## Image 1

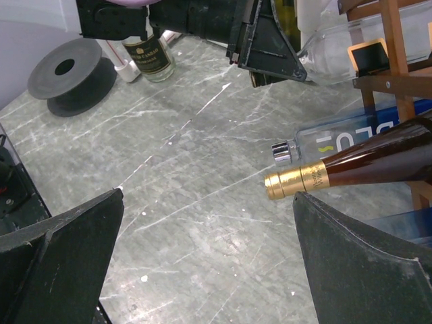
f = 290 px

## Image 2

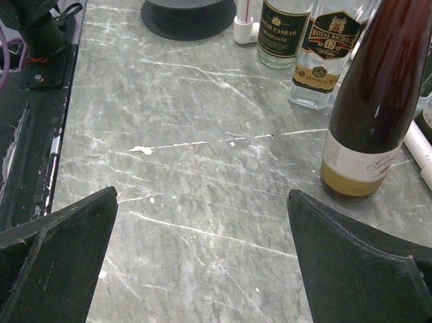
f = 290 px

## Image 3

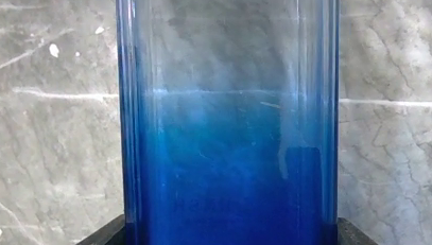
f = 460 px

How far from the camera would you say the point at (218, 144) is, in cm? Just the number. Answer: 12.3
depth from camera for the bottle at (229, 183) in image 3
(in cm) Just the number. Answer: 12.2
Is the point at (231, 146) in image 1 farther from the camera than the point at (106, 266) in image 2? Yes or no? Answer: yes
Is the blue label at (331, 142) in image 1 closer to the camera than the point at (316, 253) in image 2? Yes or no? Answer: no
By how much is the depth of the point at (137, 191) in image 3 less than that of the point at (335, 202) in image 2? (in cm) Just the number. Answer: 26.6
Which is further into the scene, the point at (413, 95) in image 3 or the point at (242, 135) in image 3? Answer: point at (413, 95) in image 3
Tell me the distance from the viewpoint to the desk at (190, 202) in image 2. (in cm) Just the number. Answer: 39.0
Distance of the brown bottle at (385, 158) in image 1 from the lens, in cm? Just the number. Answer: 27.4
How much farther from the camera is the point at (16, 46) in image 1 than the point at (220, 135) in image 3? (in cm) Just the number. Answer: 64.0
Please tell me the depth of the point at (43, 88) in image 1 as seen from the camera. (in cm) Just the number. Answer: 67.0
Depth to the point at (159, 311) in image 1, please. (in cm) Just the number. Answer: 41.2
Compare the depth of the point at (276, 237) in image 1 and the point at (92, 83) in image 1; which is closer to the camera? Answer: point at (276, 237) in image 1
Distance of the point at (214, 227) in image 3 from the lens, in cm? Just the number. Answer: 12.2
